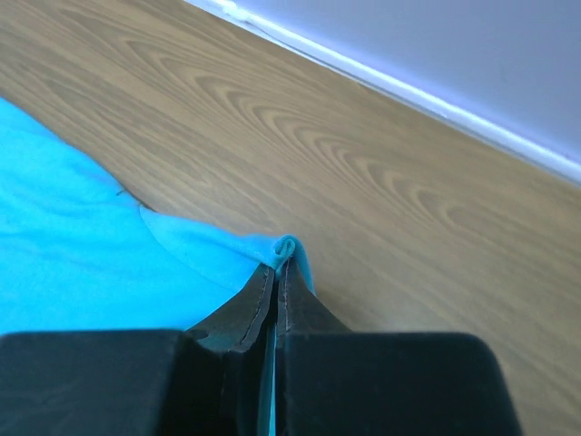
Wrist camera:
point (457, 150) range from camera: 265 millimeters
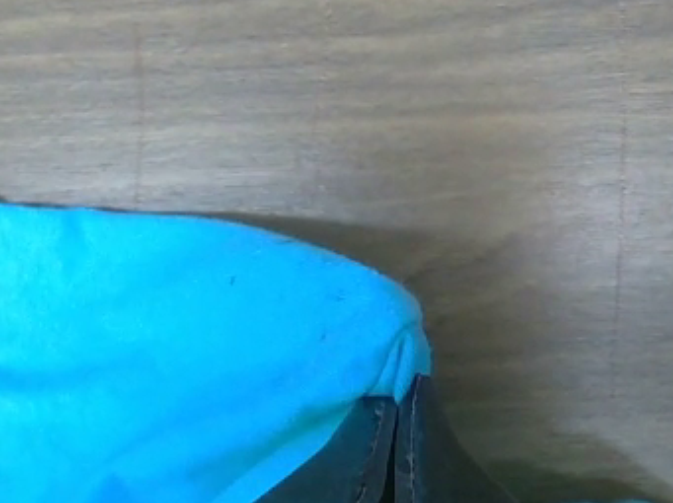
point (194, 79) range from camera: 198 millimeters
